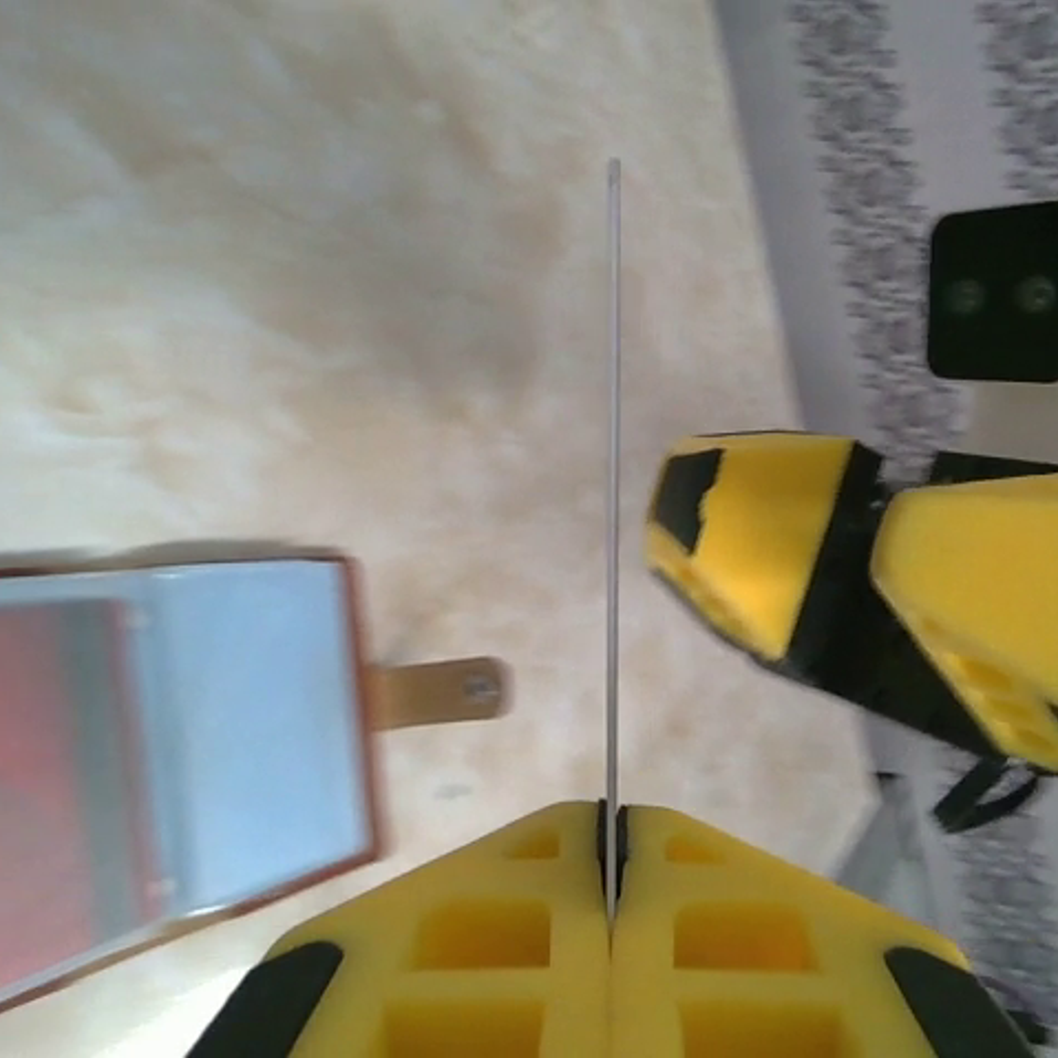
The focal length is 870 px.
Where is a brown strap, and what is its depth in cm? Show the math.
Position in the image: (447, 692)
Edge pixels: (368, 698), (509, 688)
Span in pixels = √((509 - 368)² + (698 - 688)²) = 141 px
Actual span ≈ 5.0 cm
Distance = focal length · actual span / span in pixels = 870 · 5.0 / 141 = 30.9 cm
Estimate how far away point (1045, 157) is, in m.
0.61
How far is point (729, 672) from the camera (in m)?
0.53
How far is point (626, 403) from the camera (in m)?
0.47
